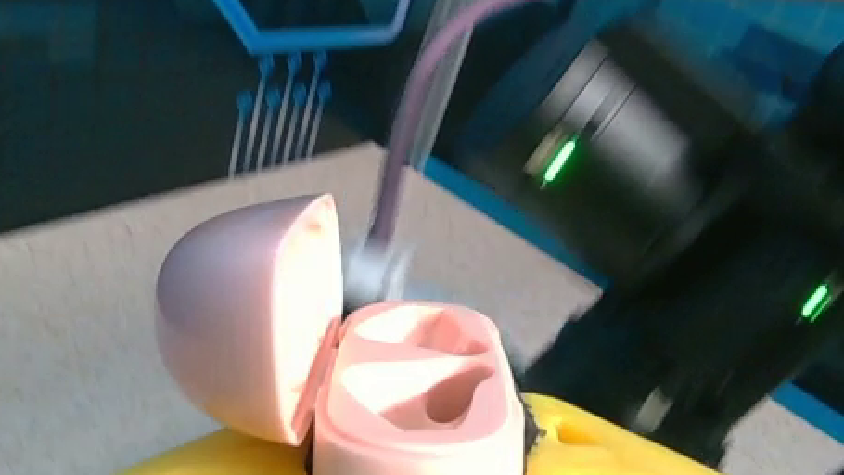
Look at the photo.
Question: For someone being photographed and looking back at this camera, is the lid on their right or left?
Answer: Right

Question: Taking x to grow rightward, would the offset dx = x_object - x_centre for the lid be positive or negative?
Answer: Negative

